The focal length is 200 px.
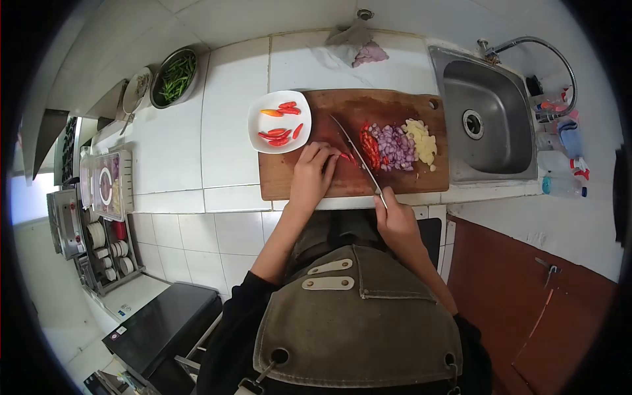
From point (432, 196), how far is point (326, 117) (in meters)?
0.300

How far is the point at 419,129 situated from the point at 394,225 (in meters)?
0.202

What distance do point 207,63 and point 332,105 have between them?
377 millimetres

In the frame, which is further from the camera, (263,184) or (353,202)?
(353,202)

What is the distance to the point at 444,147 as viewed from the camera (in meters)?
0.384

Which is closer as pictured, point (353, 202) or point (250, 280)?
point (250, 280)

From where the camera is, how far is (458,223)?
1.247 metres

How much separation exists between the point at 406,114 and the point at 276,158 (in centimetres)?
28.8

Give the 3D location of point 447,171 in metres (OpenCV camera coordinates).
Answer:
(0.287, -0.055, 0.390)

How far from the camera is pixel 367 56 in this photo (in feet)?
1.230

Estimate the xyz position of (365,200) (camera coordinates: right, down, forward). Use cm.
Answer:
(10.5, 1.2, 46.4)

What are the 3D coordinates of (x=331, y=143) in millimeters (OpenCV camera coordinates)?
(22, -103, 389)

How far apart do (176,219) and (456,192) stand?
70.92 inches

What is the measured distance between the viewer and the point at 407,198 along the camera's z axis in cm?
42.7

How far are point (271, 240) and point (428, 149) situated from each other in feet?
1.199

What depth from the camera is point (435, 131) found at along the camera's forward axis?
0.377m

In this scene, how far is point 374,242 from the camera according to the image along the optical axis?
1.341 feet

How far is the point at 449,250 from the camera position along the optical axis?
1.340 metres

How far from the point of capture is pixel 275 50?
1.296 ft

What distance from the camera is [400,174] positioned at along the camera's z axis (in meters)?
0.395
